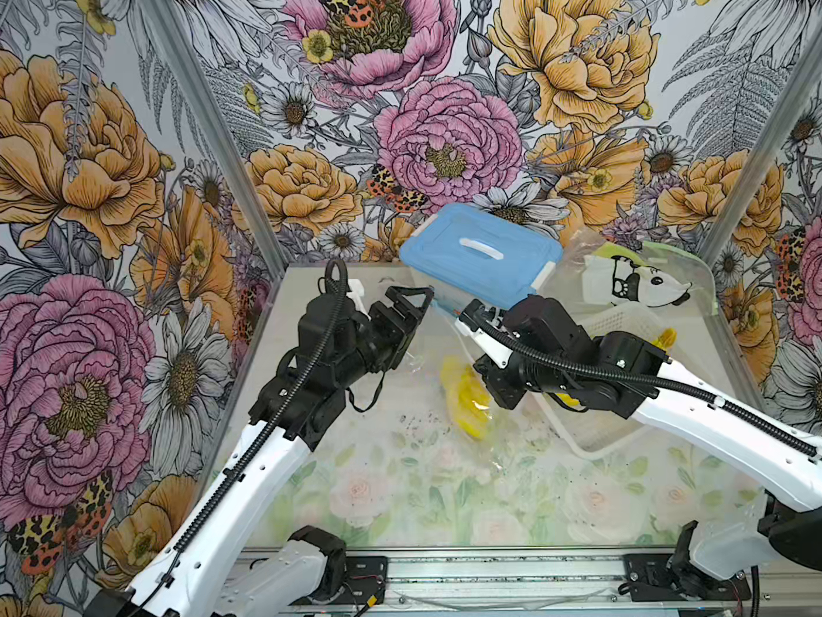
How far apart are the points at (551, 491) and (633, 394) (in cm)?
48.3
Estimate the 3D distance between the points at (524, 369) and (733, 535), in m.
0.332
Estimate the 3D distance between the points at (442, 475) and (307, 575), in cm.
31.4
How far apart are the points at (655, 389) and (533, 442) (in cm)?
51.3
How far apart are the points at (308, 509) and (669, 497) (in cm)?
68.0
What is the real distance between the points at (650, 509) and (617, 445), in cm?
14.9
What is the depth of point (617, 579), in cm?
76.8
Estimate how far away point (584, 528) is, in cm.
81.4
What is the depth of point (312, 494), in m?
0.851
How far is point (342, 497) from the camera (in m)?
0.844
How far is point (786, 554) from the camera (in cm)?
46.7
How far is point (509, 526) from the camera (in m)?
0.818
